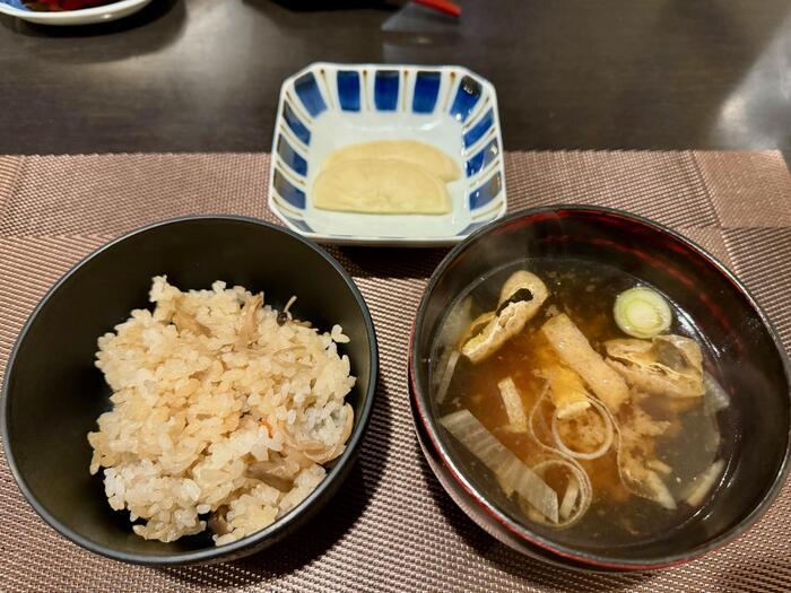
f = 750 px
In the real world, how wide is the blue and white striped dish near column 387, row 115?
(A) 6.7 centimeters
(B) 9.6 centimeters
(B)
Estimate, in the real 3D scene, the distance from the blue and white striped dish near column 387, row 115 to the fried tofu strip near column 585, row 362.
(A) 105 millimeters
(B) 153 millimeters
(B)
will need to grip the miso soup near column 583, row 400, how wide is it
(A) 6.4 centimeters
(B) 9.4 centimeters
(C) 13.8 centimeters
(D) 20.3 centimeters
(B)
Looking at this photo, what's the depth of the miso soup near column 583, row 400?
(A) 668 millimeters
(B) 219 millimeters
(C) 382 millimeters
(B)
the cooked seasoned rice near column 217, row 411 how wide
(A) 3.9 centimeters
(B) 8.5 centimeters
(B)
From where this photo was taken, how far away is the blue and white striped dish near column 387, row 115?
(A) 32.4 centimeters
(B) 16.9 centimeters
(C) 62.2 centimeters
(A)
